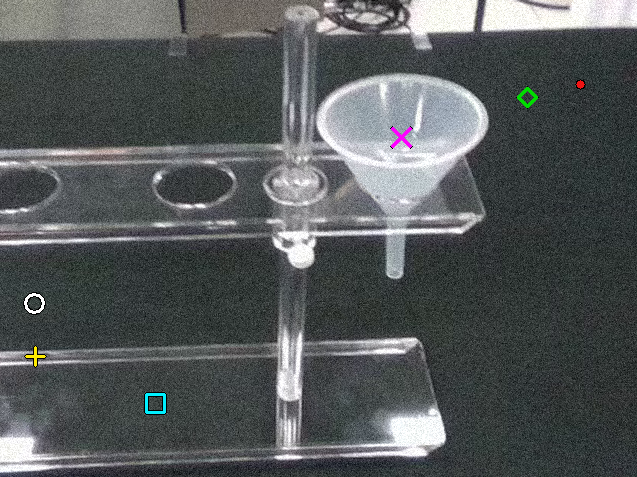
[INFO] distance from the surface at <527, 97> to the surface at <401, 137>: 48.5 centimeters
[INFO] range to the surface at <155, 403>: 61.8 centimeters
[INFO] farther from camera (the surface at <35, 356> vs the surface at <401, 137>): the surface at <35, 356>
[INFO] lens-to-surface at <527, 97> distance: 96.1 centimeters
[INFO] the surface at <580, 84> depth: 98.5 centimeters
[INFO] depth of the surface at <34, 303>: 68.9 centimeters
